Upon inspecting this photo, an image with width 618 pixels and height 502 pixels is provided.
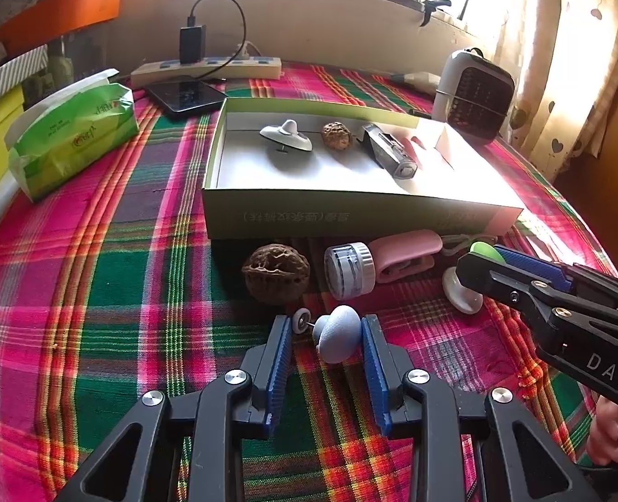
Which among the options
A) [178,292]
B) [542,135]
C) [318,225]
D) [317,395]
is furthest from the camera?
[542,135]

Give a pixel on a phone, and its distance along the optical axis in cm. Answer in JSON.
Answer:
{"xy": [185, 96], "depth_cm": 28.3}

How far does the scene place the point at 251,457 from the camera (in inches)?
3.55

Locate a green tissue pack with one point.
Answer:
(76, 134)

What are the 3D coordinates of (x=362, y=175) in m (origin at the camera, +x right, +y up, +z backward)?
(0.044, 0.064, -0.226)

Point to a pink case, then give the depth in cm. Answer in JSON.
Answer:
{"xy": [410, 252], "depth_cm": 14.7}

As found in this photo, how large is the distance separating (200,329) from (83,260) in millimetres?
95

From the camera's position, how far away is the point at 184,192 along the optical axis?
184 millimetres

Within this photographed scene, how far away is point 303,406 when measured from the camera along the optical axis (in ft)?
0.355

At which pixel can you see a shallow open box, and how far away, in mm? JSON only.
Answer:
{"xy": [326, 216], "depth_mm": 156}

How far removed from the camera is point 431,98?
1.617 ft

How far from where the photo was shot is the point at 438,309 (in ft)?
0.494

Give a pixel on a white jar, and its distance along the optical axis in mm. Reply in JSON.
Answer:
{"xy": [350, 270], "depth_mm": 130}

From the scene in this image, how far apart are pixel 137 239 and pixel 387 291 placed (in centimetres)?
15.5

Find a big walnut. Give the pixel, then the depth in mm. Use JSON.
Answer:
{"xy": [276, 273], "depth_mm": 123}

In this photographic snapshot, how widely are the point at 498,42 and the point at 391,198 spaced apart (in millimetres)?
633

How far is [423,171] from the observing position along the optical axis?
0.251 metres

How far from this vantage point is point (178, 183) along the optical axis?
7.47 inches

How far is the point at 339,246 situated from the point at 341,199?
0.090ft

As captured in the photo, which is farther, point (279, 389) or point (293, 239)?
point (293, 239)

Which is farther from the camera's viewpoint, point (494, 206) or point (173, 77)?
point (173, 77)

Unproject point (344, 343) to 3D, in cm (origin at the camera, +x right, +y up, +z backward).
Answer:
(1.4, -3.8, -10.9)

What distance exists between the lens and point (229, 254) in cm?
15.6
